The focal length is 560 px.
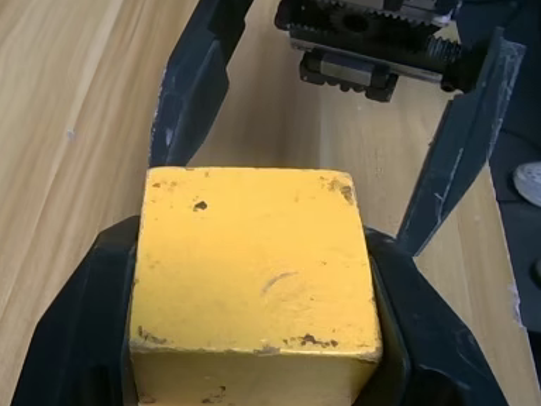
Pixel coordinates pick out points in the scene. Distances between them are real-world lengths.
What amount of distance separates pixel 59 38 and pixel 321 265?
32.3cm

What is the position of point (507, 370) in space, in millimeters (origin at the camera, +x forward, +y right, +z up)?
(244, 99, -71)

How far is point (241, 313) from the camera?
0.293ft

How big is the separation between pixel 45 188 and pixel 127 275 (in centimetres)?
21.0

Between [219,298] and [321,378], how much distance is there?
0.86 inches

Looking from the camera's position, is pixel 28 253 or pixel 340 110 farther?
pixel 340 110

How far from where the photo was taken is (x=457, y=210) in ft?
0.969

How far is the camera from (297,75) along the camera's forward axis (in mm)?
351

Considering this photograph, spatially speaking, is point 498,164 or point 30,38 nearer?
point 30,38

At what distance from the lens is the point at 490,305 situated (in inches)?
10.34

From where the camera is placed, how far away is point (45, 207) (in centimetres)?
27.3

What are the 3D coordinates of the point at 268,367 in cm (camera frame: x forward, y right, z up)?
(8.9, -0.1, -2.7)

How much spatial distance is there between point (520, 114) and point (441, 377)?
4.474 ft

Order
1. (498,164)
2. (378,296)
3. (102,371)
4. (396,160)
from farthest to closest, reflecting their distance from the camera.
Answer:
(498,164) > (396,160) > (378,296) > (102,371)

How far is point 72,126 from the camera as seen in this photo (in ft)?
1.016

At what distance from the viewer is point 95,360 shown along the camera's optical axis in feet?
0.250

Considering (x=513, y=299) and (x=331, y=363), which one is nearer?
(x=331, y=363)

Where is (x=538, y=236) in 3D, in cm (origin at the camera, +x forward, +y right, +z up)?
(118.6, 53.9, -6.8)

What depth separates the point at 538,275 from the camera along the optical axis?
113.2 centimetres

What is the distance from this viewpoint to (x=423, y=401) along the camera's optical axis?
83 millimetres

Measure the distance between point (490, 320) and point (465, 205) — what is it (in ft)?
0.214

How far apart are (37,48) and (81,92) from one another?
5.5 cm

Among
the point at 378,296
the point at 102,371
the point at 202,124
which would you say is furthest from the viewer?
the point at 202,124
